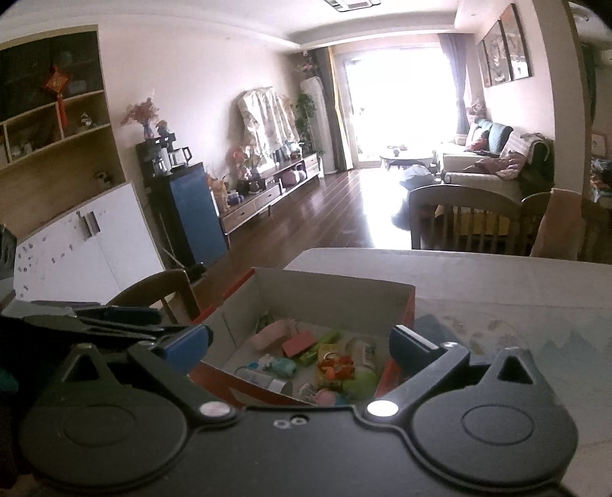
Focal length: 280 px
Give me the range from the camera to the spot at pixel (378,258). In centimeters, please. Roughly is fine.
Around 65 cm.
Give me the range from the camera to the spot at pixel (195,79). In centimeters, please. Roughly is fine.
Around 241 cm.
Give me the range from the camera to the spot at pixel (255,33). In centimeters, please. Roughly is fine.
Around 273 cm.
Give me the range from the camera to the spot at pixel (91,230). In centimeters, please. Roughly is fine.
Around 146 cm.
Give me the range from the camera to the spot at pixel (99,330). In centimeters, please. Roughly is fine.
Around 13 cm.
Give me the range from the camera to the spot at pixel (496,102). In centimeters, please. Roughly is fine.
Around 259 cm.
